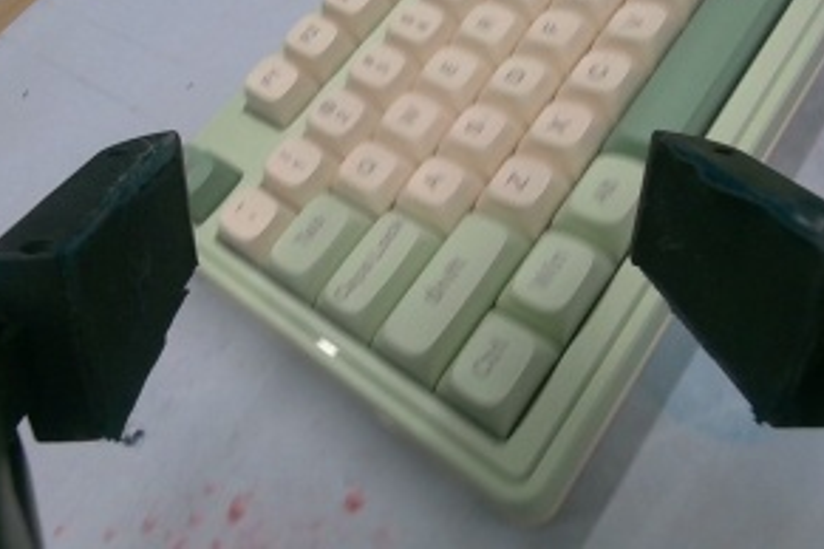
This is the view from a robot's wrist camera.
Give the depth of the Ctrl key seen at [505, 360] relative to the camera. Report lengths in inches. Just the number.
5.0
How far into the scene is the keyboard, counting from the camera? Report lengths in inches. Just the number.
6.7
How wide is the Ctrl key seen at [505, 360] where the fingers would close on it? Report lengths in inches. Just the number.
0.6
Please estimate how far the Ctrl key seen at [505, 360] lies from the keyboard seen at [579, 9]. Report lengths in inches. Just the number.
4.0
